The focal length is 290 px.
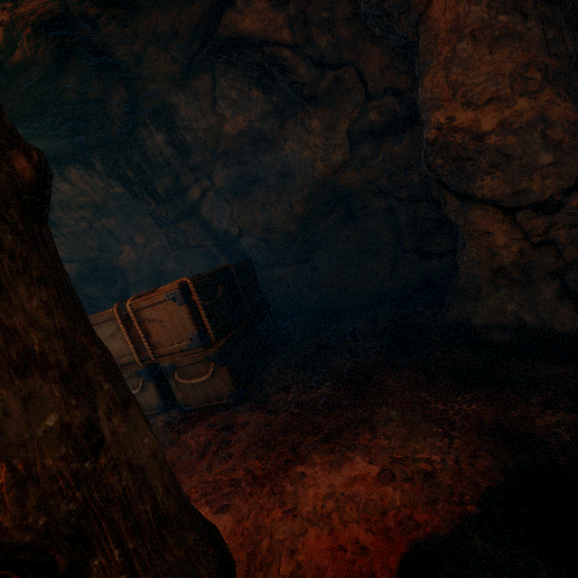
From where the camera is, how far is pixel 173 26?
13.5ft

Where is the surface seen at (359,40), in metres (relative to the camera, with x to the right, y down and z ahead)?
(1.02, -3.56, 4.14)

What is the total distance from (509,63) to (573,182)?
1.25 m

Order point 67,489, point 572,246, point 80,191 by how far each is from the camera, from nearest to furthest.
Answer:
point 67,489, point 572,246, point 80,191

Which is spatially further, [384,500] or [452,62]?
[452,62]

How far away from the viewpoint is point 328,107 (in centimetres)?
493

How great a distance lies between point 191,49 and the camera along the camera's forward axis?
4.68 metres

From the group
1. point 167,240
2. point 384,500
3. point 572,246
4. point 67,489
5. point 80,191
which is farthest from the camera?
point 167,240

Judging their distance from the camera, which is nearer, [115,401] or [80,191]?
[115,401]

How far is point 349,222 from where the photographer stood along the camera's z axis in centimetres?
626

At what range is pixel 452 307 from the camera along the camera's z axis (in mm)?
3812

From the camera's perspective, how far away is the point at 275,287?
746 centimetres

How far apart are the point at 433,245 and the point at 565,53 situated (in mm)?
2708

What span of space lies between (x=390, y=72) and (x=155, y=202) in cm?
564

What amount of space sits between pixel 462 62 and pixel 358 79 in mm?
2101

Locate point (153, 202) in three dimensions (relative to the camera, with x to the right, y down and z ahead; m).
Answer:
(-3.29, -2.10, 7.05)

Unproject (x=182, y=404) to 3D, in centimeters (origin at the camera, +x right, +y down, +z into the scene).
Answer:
(-146, 158, 397)

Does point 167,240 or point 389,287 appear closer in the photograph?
point 389,287

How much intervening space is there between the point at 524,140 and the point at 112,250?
29.5 feet

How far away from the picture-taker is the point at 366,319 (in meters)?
5.03

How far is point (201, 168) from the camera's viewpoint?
7105mm

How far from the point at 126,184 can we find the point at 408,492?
7.70 meters

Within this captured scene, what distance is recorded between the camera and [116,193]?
23.0 feet
